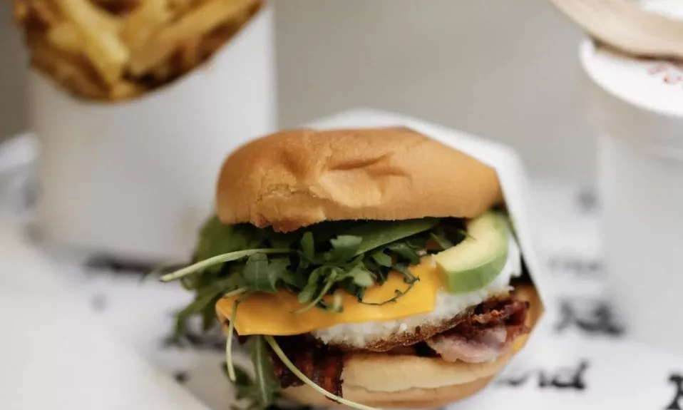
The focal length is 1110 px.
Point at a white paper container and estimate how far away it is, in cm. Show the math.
Position in the image: (150, 152)
Opposite edges: (40, 229), (274, 64)
Size in pixels = sqrt((274 - 40)**2 + (229 - 64)**2) = 286 px
True size ~ 13.2 cm
Depth = focal length * true size / size in pixels = 1110 * 13.2 / 286 = 51.2 cm
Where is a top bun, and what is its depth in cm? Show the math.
Position in the image: (351, 179)
Opposite edges: (218, 181), (496, 177)
Size in pixels = sqrt((496 - 218)**2 + (181 - 177)**2) = 278 px
True size ~ 10.3 cm
Depth = focal length * true size / size in pixels = 1110 * 10.3 / 278 = 41.1 cm
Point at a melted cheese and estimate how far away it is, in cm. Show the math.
Position in the image: (314, 317)
Opposite edges: (220, 317), (436, 291)
Size in pixels = sqrt((436 - 220)**2 + (317 - 291)**2) = 218 px
True size ~ 7.8 cm
Depth = focal length * true size / size in pixels = 1110 * 7.8 / 218 = 39.7 cm
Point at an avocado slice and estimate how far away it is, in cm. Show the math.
Position in the image: (475, 255)
Opposite edges: (447, 291), (502, 219)
Size in pixels = sqrt((502 - 447)**2 + (291 - 219)**2) = 91 px
True size ~ 3.3 cm
Depth = focal length * true size / size in pixels = 1110 * 3.3 / 91 = 40.3 cm
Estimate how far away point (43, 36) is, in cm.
48.6
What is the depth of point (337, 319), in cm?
39.4
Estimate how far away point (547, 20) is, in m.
0.586
